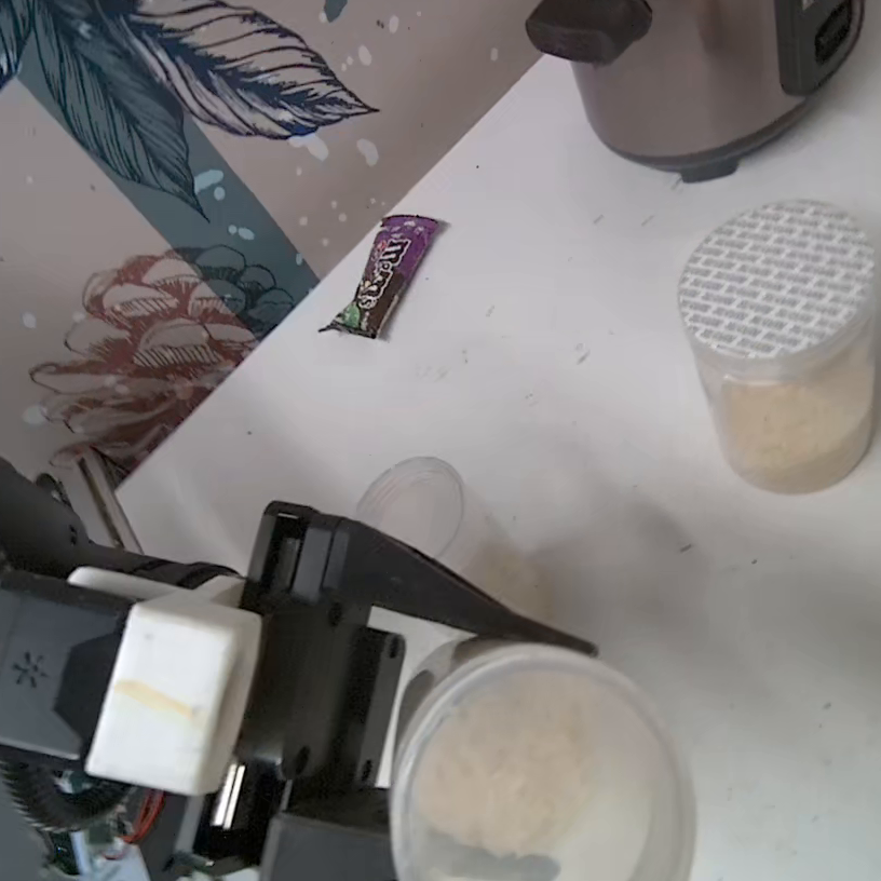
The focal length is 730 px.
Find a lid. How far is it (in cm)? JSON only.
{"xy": [543, 813], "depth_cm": 13.0}
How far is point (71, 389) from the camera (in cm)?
67.2
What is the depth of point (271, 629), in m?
0.211
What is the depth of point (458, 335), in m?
0.569
